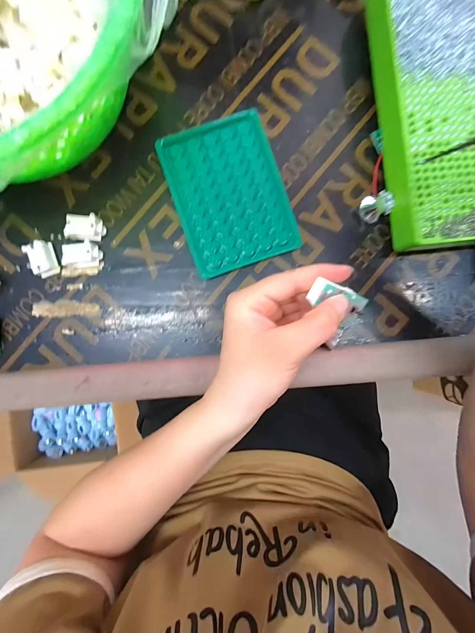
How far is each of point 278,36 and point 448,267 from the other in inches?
10.21

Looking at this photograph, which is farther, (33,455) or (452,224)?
(33,455)

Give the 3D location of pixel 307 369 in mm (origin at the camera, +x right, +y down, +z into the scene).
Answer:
(59, 44, 231)

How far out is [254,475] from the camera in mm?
288

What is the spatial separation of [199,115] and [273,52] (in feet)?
0.295

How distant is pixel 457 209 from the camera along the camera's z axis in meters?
0.237

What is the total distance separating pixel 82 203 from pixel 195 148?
11.3 cm

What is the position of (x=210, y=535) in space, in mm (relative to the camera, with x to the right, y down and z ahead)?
(-22, 176, 223)

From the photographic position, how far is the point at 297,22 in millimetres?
252

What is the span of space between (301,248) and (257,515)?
9.54 inches

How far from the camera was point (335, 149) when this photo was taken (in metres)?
0.250

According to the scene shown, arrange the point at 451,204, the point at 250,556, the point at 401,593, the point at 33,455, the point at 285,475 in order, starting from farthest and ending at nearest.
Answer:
the point at 33,455
the point at 285,475
the point at 451,204
the point at 250,556
the point at 401,593

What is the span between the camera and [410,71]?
0.777 feet

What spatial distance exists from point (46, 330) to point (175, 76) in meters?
0.257

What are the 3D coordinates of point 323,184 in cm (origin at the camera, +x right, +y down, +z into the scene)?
(7.8, -11.9, 24.9)

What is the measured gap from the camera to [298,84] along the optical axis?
0.822ft

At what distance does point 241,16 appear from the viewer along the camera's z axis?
0.827 feet

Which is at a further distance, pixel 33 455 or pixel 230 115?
pixel 33 455

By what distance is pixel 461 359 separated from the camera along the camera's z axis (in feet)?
0.765

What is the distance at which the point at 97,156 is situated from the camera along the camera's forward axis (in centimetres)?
24.8

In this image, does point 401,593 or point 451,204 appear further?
point 451,204

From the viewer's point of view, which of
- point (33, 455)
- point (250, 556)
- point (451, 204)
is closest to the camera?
point (250, 556)

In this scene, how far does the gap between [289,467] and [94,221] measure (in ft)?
1.006
